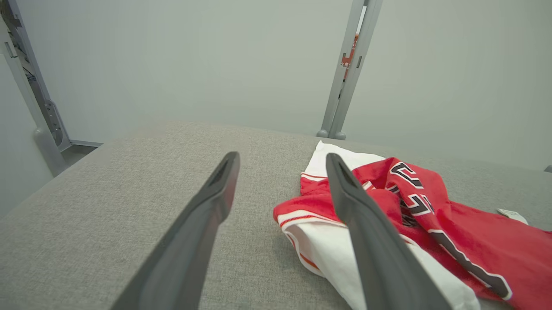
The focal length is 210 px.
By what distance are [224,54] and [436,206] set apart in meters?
0.626

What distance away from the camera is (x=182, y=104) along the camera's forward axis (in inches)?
28.17

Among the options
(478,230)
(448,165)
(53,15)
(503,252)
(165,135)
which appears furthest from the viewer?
(53,15)

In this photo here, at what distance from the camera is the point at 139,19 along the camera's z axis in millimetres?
585

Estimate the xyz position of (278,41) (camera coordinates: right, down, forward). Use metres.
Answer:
(0.007, -0.311, 0.608)

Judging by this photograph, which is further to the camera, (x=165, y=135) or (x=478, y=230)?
(x=165, y=135)

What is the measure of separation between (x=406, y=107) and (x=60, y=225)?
2.783ft

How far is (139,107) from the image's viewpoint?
0.724m

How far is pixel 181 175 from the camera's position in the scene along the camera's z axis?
0.911ft

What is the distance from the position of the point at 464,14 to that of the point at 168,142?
2.660ft

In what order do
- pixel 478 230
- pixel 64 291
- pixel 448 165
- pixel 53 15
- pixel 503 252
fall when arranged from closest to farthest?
pixel 64 291, pixel 503 252, pixel 478 230, pixel 448 165, pixel 53 15

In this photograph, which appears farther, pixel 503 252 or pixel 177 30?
pixel 177 30

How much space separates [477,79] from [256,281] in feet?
2.840

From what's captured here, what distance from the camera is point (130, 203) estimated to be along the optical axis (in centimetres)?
23.2

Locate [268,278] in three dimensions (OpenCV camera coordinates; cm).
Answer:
(-0.7, 11.3, 18.1)

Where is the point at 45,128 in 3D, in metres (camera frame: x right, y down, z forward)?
(-0.602, -0.052, 0.517)

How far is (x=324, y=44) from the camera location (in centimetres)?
61.0

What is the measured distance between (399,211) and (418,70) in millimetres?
611

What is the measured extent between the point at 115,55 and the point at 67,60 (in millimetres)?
175

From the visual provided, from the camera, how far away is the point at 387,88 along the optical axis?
26.26 inches

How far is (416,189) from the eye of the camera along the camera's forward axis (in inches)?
8.31

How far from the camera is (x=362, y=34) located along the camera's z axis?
0.594 m
